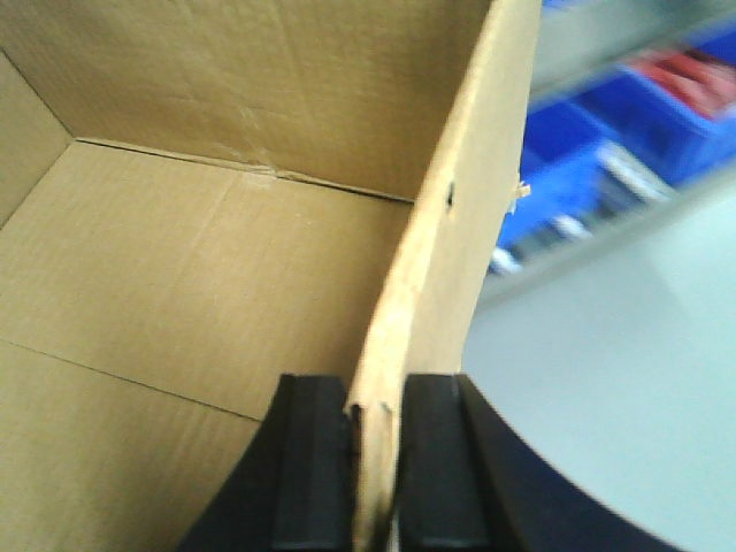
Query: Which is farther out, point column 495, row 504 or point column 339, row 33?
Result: My answer is point column 339, row 33.
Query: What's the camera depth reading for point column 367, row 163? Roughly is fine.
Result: 34 cm, roughly.
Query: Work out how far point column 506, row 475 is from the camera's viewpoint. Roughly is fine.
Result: 8 cm from the camera.
